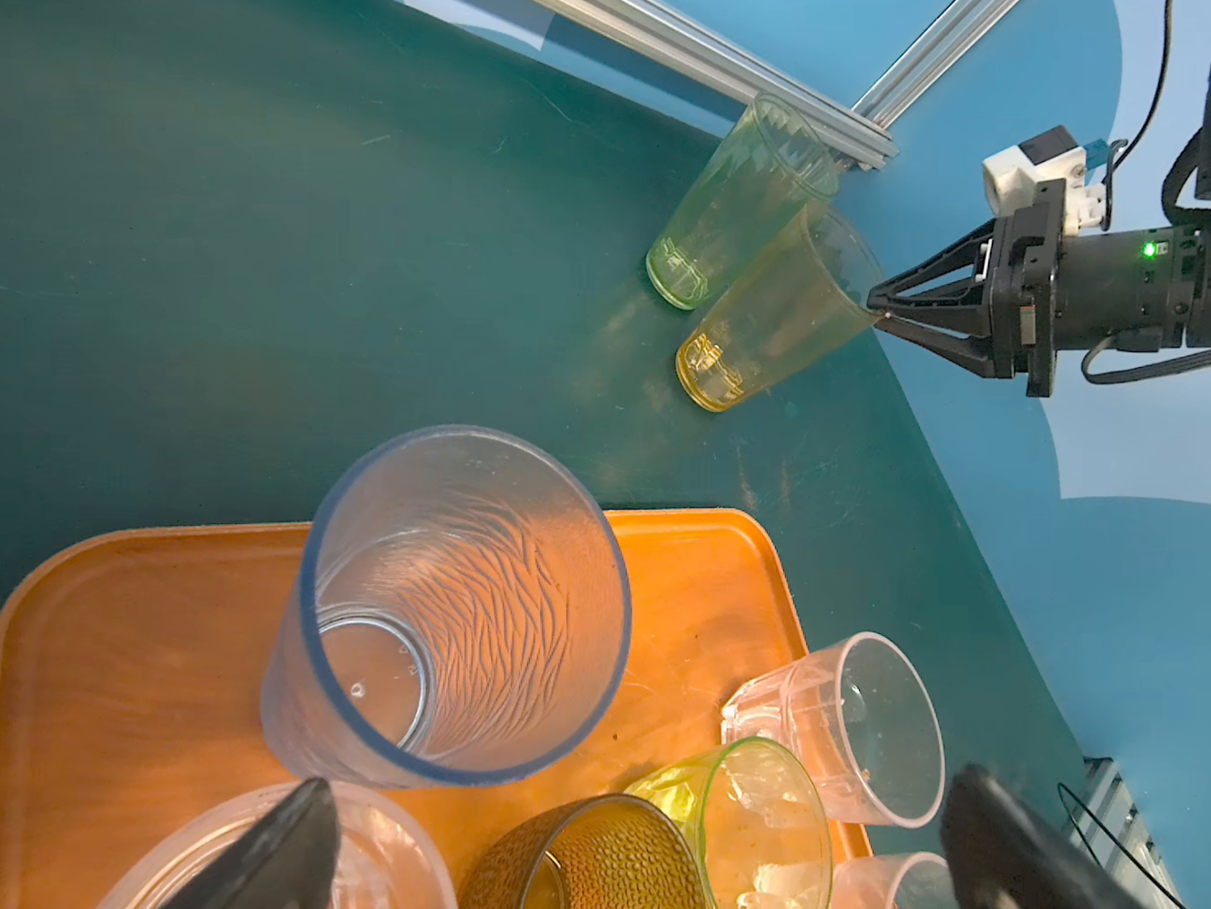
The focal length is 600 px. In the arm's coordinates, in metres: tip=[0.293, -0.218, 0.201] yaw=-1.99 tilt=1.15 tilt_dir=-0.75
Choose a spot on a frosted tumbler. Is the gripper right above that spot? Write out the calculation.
Frosted tumbler: at (452, 646)
Going straight down, the gripper lands at: (421, 835)
Offset right in the picture ≈ 0.020 m
Offset up in the picture ≈ 0.064 m
Picture right, in the arm's axes = (cos(yaw), sin(yaw)) = (cos(-1.99), sin(-1.99)) = (-0.407, -0.913)
Picture up, in the arm's axes = (-sin(yaw), cos(yaw)) = (0.913, -0.407)
Move = offset right · picture right + offset up · picture up = 0.020 · (-0.407, -0.913) + 0.064 · (0.913, -0.407) = (0.050, -0.044) m
Target = tip + move = (0.293, -0.218) + (0.050, -0.044) = (0.343, -0.262) m
Length of the move = √(0.050² + (-0.044)²) = 0.067 m
Lined up (within 0.02 m)? 0.067 ≥ 0.02, so no
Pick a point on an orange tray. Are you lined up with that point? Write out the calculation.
Orange tray: at (136, 630)
Going straight down, the gripper lands at: (421, 835)
Offset right in the picture ≈ -0.082 m
Offset up in the picture ≈ 0.059 m
Picture right, in the arm's axes = (cos(yaw), sin(yaw)) = (cos(-1.99), sin(-1.99)) = (-0.407, -0.913)
Picture up, in the arm's axes = (-sin(yaw), cos(yaw)) = (0.913, -0.407)
Move = offset right · picture right + offset up · picture up = -0.082 · (-0.407, -0.913) + 0.059 · (0.913, -0.407) = (0.087, 0.051) m
Target = tip + move = (0.293, -0.218) + (0.087, 0.051) = (0.380, -0.167) m
Length of the move = √(0.087² + 0.051²) = 0.101 m
Lined up (within 0.02 m)? 0.101 ≥ 0.02, so no
